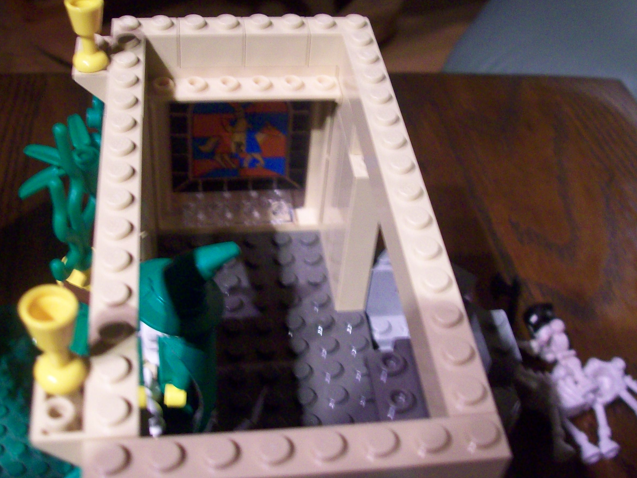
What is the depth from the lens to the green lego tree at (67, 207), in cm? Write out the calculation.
Edge pixels: (72, 115), (59, 281)
Physical span across the view ≈ 4.5 cm
Span in pixels = √((72 - 59)² + (281 - 115)²) = 167 px
Focal length ≈ 860 px
Depth = focal length × physical span / span in pixels = 860 × 4.5 / 167 = 23.2 cm
